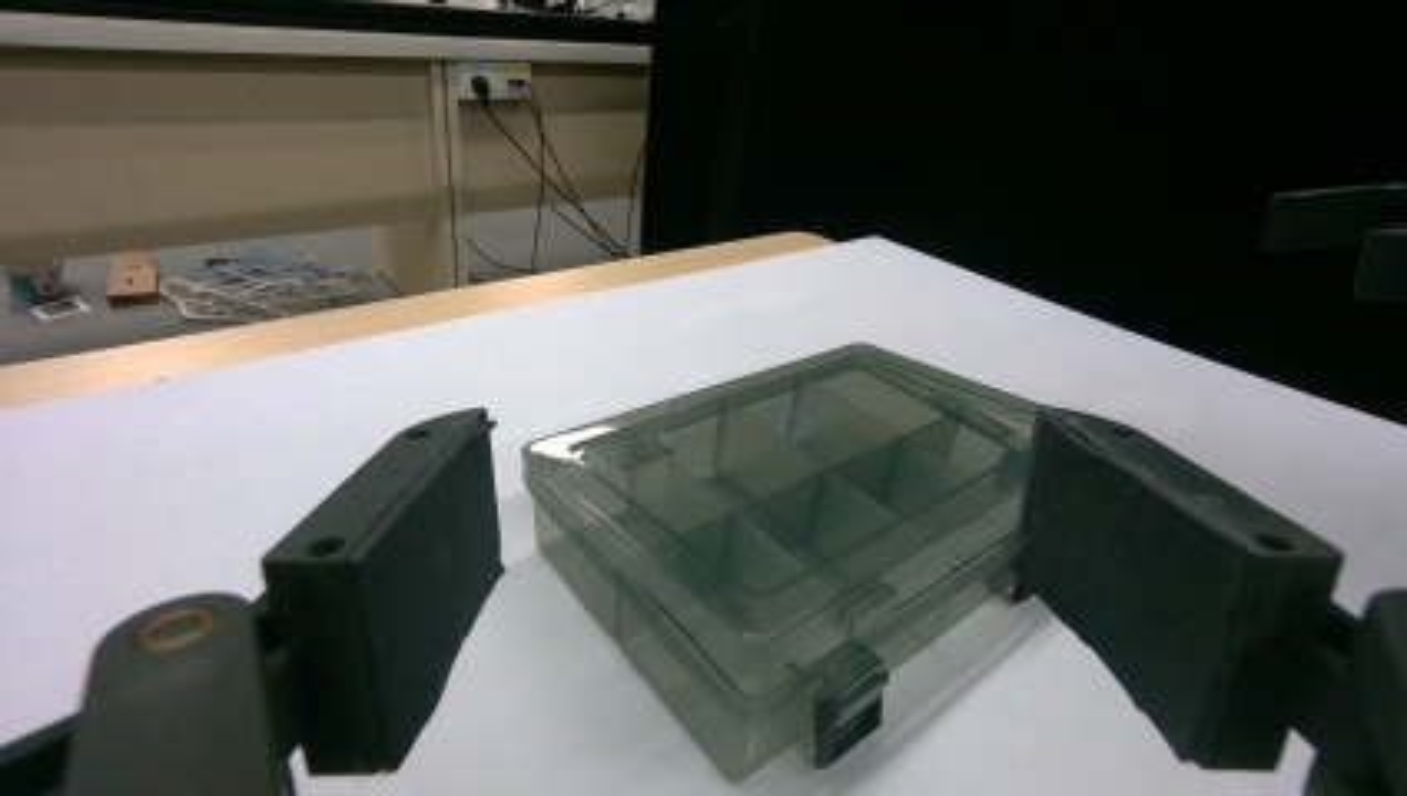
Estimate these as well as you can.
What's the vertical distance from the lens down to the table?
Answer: The camera is at 20.4 centimeters.
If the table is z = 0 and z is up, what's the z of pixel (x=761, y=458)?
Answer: It's 2.8 centimeters up.
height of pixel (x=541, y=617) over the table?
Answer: Its height is 0.0 centimeters.
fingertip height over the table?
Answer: The tips are 14.2 centimeters up.
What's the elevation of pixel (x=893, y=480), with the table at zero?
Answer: It's 2.2 centimeters up.
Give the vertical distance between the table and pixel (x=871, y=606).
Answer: Its height is 4.2 centimeters.
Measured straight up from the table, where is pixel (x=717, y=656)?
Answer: It's 4.1 centimeters up.
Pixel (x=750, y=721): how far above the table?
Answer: Its height is 3.4 centimeters.
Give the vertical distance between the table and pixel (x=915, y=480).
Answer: It's 2.8 centimeters up.
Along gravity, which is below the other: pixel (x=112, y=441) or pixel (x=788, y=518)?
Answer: It's pixel (x=112, y=441).
